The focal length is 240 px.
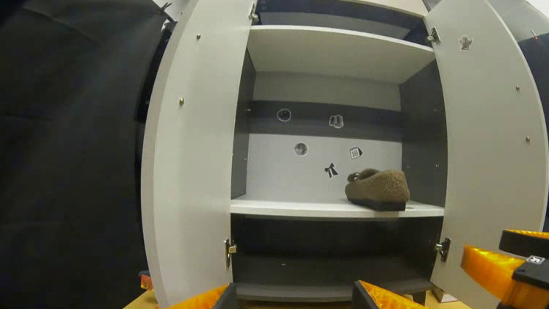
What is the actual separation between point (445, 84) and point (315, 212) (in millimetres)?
406

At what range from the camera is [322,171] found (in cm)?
64.9

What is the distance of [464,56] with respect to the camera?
0.976 ft

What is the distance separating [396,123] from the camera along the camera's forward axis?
0.64 metres

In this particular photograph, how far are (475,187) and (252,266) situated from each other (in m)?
0.51

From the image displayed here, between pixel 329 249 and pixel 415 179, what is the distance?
0.32m

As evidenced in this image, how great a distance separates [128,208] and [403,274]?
0.92 m

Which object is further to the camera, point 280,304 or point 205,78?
point 280,304

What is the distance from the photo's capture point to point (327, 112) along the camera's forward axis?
655 millimetres

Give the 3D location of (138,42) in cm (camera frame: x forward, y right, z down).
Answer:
(77.4, -59.5, -56.1)

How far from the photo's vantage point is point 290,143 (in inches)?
25.97

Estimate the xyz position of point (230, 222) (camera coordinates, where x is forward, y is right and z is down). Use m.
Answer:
(0.397, -0.082, 0.134)

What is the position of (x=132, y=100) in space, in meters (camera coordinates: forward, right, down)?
(0.799, -0.573, -0.261)

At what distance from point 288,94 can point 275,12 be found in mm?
289

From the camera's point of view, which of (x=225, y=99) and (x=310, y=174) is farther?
(x=310, y=174)

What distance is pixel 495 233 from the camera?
0.21 metres

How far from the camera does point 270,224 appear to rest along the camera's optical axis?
0.60 metres

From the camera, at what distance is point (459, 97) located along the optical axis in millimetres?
333

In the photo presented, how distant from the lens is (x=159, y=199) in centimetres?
17.3

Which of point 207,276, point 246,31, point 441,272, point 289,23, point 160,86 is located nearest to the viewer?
point 160,86

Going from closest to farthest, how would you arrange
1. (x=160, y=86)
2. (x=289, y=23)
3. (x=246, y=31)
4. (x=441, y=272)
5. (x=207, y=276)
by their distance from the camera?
(x=160, y=86)
(x=207, y=276)
(x=441, y=272)
(x=246, y=31)
(x=289, y=23)

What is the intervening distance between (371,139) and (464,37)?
1.407 feet

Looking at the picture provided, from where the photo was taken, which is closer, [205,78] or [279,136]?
[205,78]
